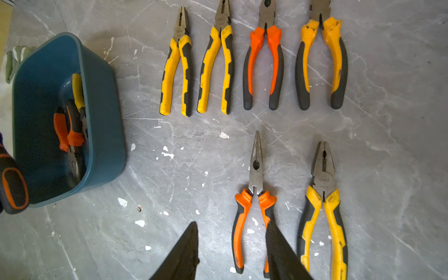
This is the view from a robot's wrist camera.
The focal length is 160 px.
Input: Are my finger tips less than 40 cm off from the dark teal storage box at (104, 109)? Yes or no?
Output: yes
